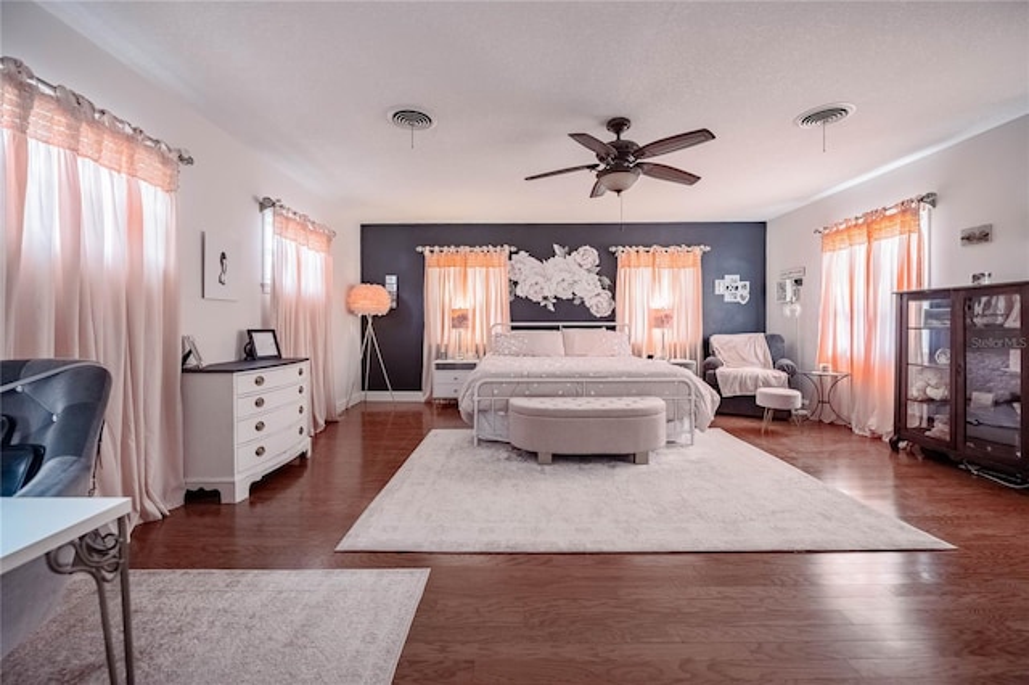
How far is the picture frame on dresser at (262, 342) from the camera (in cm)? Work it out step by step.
Edge pixels: (244, 349), (280, 349)
Actual span ≈ 29.6 cm
Apparent span = 280 - 244 = 36 px
Focal length ≈ 450 px
Depth = focal length × actual span / apparent span = 450 × 29.6 / 36 = 370.0 cm
